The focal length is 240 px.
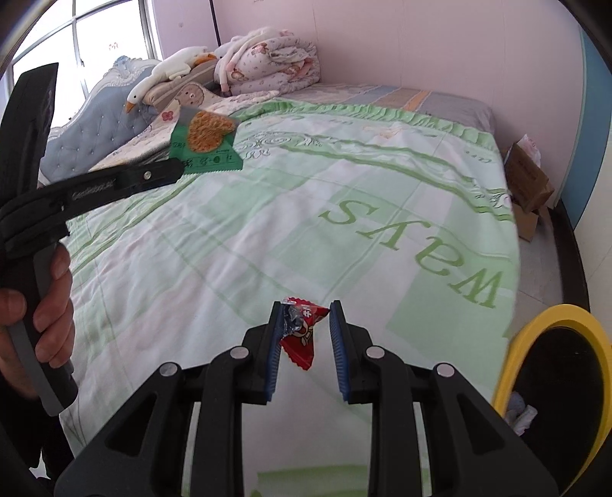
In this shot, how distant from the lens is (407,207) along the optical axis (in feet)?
0.878

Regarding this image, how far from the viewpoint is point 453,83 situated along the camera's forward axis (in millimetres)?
916

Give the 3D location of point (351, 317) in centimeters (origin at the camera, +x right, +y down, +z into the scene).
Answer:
(3.5, 5.4, 17.8)

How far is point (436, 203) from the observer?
27.0cm

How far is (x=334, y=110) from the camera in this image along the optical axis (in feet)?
2.255

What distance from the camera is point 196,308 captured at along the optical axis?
0.200 metres

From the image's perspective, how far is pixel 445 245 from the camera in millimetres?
224

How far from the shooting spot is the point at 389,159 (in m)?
0.361

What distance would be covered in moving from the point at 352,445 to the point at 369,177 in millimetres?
320

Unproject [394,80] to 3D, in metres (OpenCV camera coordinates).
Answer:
(0.550, -1.071, 1.139)

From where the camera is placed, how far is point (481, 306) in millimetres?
173

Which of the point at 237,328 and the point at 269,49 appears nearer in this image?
the point at 237,328

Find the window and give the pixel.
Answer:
[103,50]

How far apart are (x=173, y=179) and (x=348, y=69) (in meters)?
1.656

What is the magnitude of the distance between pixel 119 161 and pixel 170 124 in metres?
0.489

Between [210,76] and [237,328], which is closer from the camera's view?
[237,328]

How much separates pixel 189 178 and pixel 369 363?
482 millimetres

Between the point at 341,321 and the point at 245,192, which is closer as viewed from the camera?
the point at 341,321
